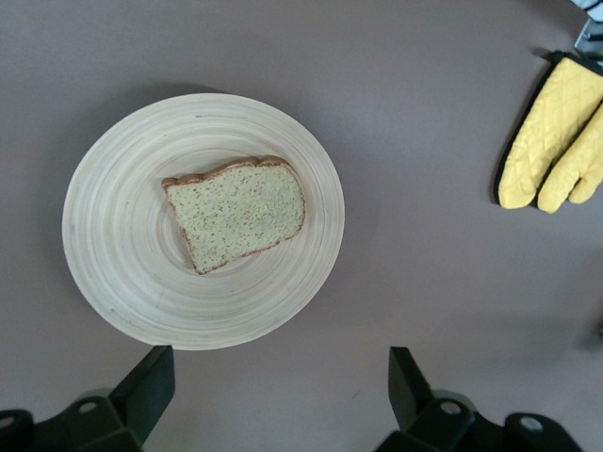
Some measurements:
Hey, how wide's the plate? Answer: 0.297 metres
